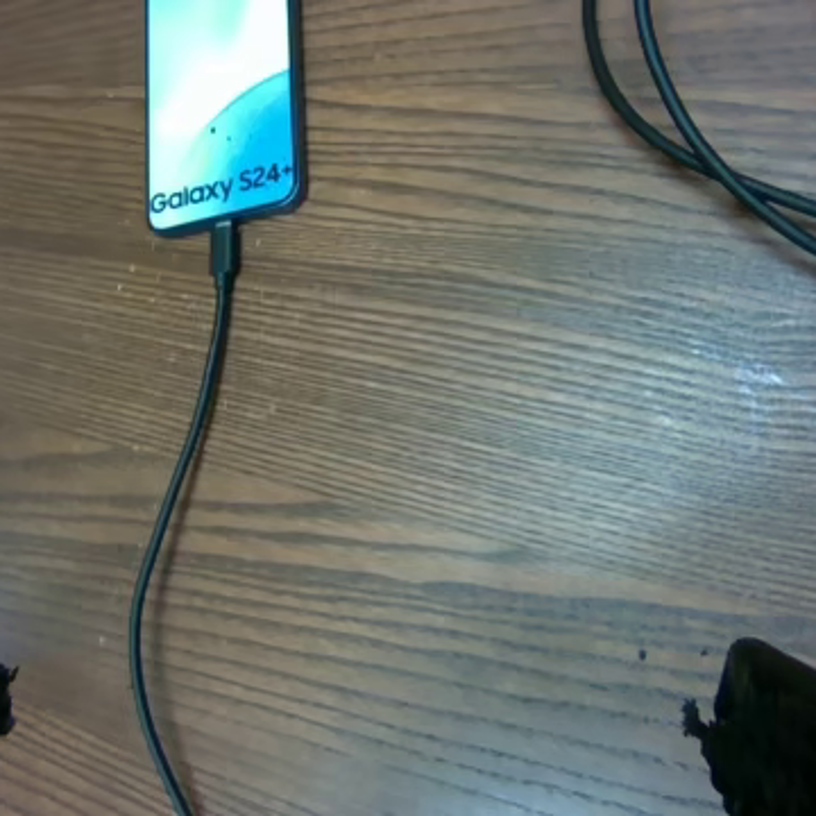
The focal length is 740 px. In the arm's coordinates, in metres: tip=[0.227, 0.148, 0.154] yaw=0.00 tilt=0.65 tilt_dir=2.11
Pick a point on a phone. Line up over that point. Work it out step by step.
Phone: pixel (223, 44)
Going straight down, the gripper lands at: (543, 562)
Offset right in the picture ≈ -0.128 m
Offset up in the picture ≈ 0.212 m
Picture right, in the arm's axes = (cos(yaw), sin(yaw)) = (cos(0.00), sin(0.00)) = (1.000, 0.000)
Picture up, in the arm's axes = (-sin(yaw), cos(yaw)) = (0.000, 1.000)
Move = offset right × picture right + offset up × picture up = -0.128 × (1.000, 0.000) + 0.212 × (0.000, 1.000) = (-0.128, 0.212) m
New position = tip + move = (0.227, 0.148) + (-0.128, 0.212) = (0.099, 0.360) m
Length of the move = √((-0.128)² + 0.212²) = 0.248 m
Already lined up (within 0.02 m)? 0.248 ≥ 0.02, so no
